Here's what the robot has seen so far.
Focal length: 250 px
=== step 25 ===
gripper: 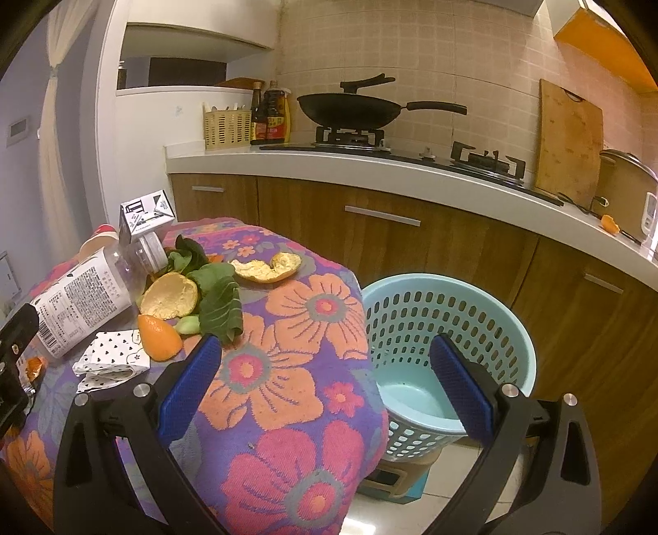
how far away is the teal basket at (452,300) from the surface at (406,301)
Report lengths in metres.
0.083 m
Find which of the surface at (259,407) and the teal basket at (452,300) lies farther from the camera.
The teal basket at (452,300)
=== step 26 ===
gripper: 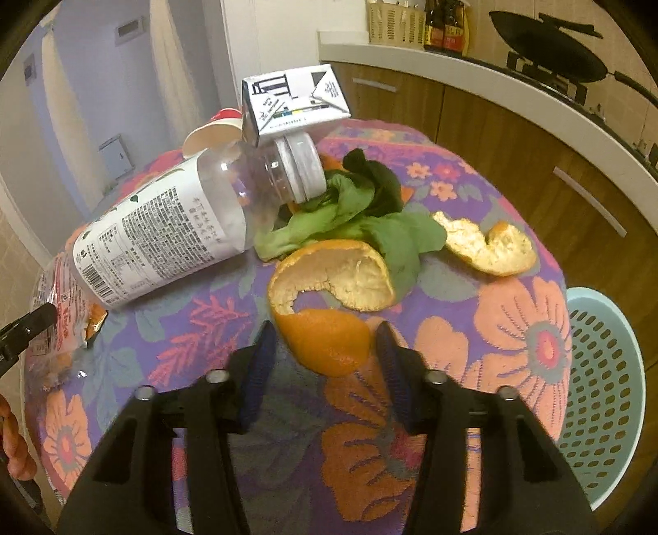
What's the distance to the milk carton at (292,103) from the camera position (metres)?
0.117 m
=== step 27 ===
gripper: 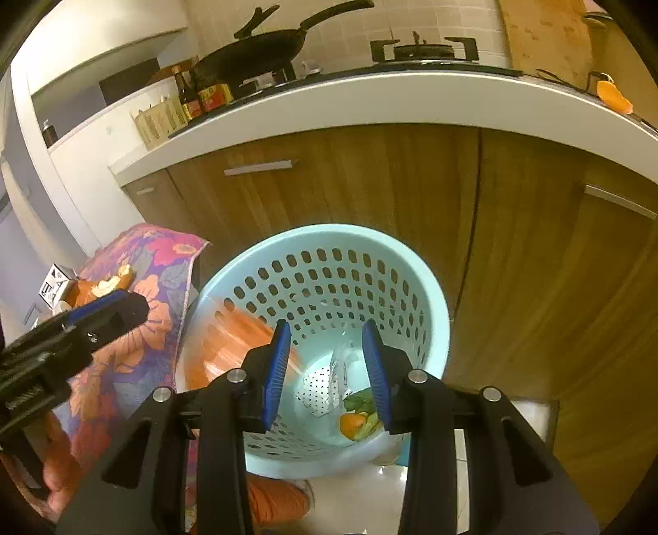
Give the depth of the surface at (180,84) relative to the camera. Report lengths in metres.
0.661 m
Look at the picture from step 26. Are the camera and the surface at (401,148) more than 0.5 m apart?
No
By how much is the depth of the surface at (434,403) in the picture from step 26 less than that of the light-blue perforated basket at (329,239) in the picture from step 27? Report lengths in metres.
0.237 m
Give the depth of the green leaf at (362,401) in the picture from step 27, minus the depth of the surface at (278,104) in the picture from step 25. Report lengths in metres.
-0.554 m
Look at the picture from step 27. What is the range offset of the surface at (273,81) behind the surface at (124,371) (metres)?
0.214 m
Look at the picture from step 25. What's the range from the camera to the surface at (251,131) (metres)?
0.844 m
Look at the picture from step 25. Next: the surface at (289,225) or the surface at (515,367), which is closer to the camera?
The surface at (515,367)
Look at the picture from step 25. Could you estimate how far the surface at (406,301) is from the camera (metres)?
0.406 m
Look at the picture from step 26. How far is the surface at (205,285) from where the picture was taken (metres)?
0.157 m
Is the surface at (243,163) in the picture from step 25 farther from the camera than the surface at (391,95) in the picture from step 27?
Yes
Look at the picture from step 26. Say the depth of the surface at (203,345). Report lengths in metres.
0.131 m
